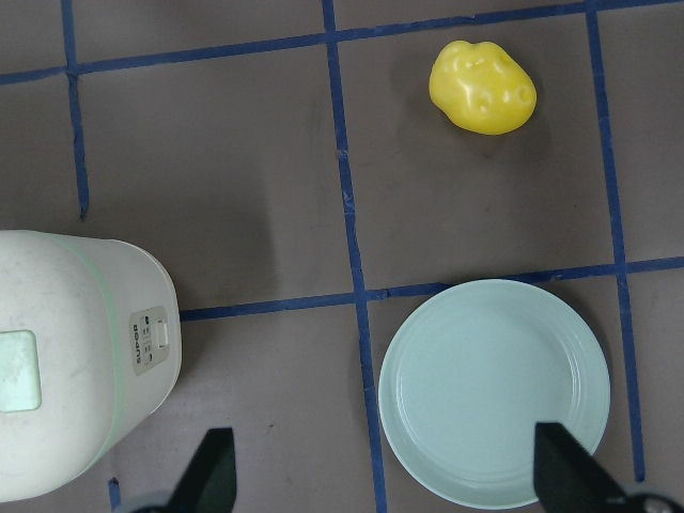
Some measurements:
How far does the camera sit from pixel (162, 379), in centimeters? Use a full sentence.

From where the picture was taken, pixel (162, 379) is about 39.1 centimeters away.

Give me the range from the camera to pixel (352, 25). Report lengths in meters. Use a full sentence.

Pixel (352, 25) appears at a camera distance of 0.458 meters.

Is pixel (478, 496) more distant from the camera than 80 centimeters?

no

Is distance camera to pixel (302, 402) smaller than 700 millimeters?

yes

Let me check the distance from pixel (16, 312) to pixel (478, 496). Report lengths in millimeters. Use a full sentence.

Between pixel (16, 312) and pixel (478, 496), the distance is 394 millimeters.

